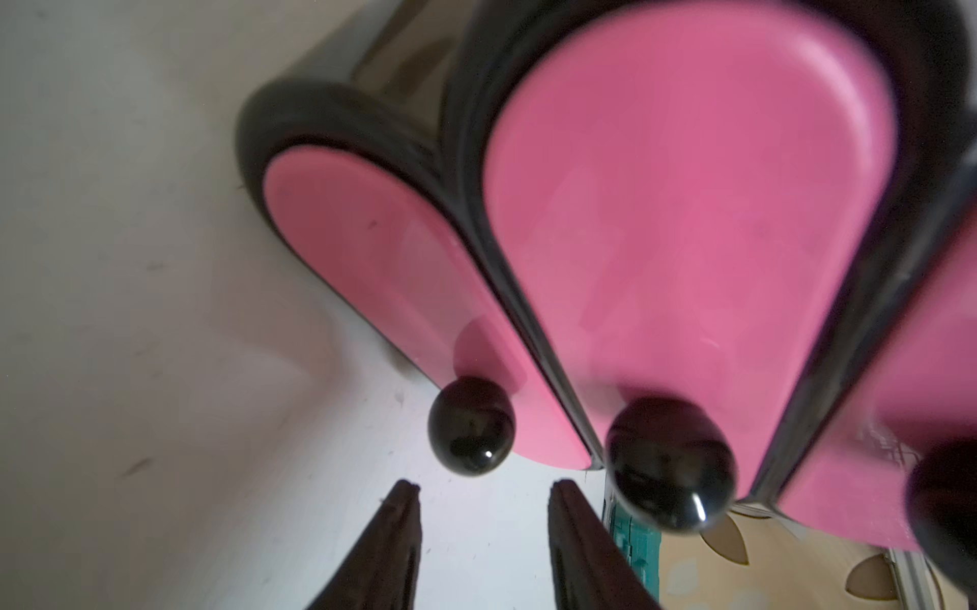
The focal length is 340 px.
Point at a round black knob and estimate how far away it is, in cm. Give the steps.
Pixel: (473, 418)
Endpoints: (428, 426), (514, 426)
Size in the image = 514 - 428 = 86 px
Actual size: about 2.6 cm
Depth = focal length * actual size / size in the image = 340 * 2.6 / 86 = 10.3 cm
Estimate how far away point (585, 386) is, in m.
0.094
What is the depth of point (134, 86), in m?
0.067
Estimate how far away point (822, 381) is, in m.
0.068
